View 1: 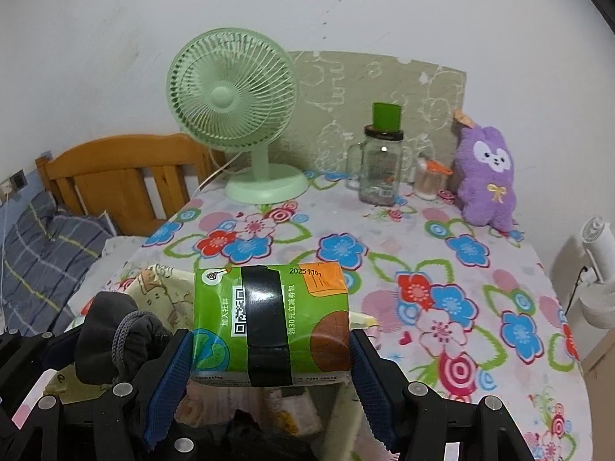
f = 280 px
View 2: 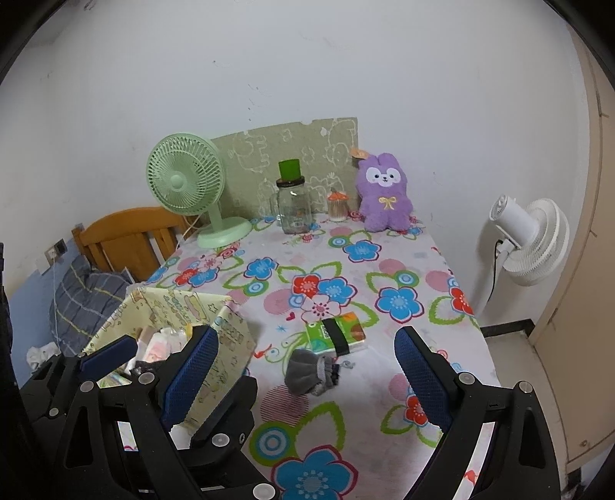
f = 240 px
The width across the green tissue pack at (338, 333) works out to seven centimetres.
